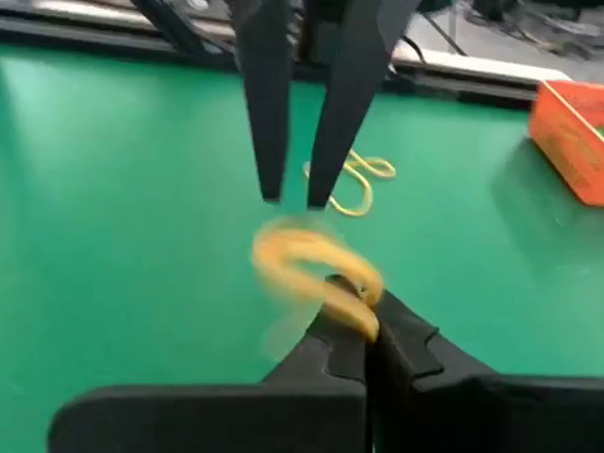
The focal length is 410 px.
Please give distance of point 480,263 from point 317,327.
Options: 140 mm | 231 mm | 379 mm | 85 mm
231 mm

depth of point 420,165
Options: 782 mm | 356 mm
356 mm

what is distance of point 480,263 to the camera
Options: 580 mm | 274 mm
274 mm

